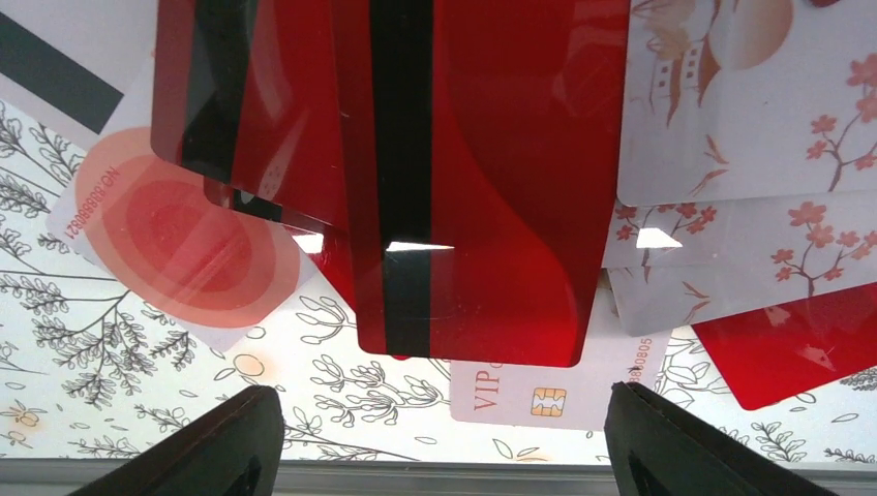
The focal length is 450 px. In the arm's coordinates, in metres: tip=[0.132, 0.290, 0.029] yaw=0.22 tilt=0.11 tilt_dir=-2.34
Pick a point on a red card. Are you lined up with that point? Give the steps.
Red card: pixel (790, 346)
Where the gripper would land: (456, 358)
Gap right in the image ≈ 0.079 m
Gap up in the image ≈ 0.004 m
Image right, in the arm's axes = (cos(yaw), sin(yaw)) = (cos(0.22), sin(0.22)) = (0.976, 0.218)
Image up, in the arm's axes = (-sin(yaw), cos(yaw)) = (-0.218, 0.976)
Move = gap right × image right + gap up × image up = 0.079 × (0.976, 0.218) + 0.004 × (-0.218, 0.976) = (0.076, 0.021) m
Target = tip + move = (0.132, 0.290) + (0.076, 0.021) = (0.208, 0.311) m
Length of the move = √(0.076² + 0.021²) = 0.079 m
Lined up (within 0.02 m)? 0.079 ≥ 0.02, so no
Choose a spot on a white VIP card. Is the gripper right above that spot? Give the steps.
White VIP card: pixel (510, 395)
Where the gripper would land: (456, 358)
Gap right in the image ≈ 0.014 m
Gap up in the image ≈ -0.020 m
Image right, in the arm's axes = (cos(yaw), sin(yaw)) = (cos(0.22), sin(0.22)) = (0.976, 0.218)
Image up, in the arm's axes = (-sin(yaw), cos(yaw)) = (-0.218, 0.976)
Move = gap right × image right + gap up × image up = 0.014 × (0.976, 0.218) + (-0.020) × (-0.218, 0.976) = (0.018, -0.016) m
Target = tip + move = (0.132, 0.290) + (0.018, -0.016) = (0.150, 0.274) m
Length of the move = √(0.018² + (-0.016)²) = 0.024 m
Lined up (within 0.02 m)? 0.024 ≥ 0.02, so no
